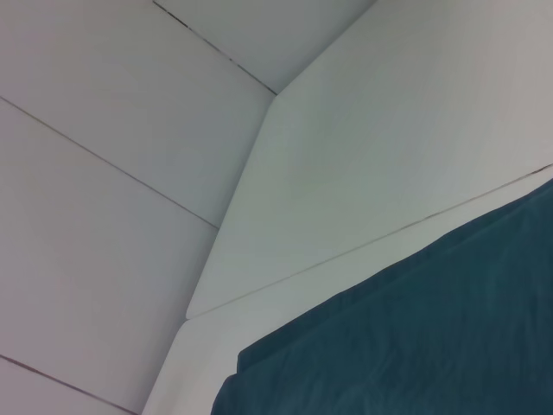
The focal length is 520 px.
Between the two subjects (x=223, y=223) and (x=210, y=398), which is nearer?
(x=210, y=398)

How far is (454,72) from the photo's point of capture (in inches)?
23.56

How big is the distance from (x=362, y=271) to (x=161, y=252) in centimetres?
54.9

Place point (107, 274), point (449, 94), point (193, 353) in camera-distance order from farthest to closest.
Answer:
point (107, 274) > point (193, 353) > point (449, 94)

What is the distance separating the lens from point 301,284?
632 millimetres

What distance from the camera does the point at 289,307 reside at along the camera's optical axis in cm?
62.8

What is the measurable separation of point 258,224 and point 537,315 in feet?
1.915

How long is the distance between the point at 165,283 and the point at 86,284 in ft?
0.456

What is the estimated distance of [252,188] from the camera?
1011 millimetres

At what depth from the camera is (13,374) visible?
0.820 metres

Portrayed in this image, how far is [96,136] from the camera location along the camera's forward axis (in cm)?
97.5

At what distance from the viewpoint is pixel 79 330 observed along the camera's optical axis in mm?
880

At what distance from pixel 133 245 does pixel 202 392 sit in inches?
13.88

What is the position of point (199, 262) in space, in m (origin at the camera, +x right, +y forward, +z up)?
(-0.162, 1.030, -0.103)

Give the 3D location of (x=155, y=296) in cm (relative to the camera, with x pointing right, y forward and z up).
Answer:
(-23.2, 96.1, -15.9)

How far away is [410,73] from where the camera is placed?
69.2 cm

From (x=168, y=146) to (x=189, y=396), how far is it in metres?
0.508

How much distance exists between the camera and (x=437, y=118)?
1.889 feet

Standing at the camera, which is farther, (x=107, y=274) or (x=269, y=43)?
(x=269, y=43)

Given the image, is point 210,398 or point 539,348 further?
point 210,398

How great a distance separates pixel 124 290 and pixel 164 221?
0.494ft

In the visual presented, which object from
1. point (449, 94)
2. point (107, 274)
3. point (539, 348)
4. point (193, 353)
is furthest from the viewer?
point (107, 274)

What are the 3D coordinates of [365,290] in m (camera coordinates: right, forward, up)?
(0.080, 0.505, -0.078)
